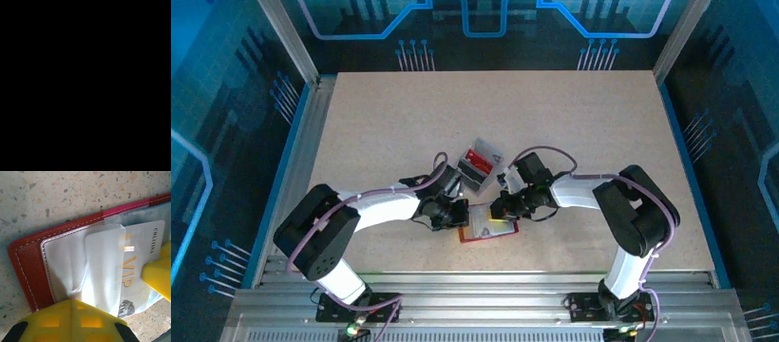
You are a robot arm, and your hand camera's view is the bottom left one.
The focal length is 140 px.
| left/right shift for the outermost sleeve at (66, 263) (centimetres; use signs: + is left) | 0.3 |
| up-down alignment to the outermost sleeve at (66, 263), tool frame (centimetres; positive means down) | -3.2 |
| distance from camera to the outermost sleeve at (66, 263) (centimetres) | 8.2 |
